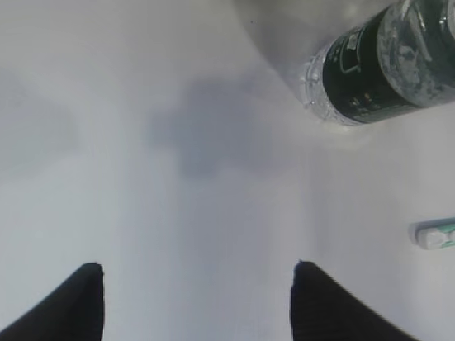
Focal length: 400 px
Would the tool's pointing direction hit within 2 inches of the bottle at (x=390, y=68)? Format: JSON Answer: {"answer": false}
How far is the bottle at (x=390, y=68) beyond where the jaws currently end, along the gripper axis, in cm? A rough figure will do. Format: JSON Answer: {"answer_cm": 11}
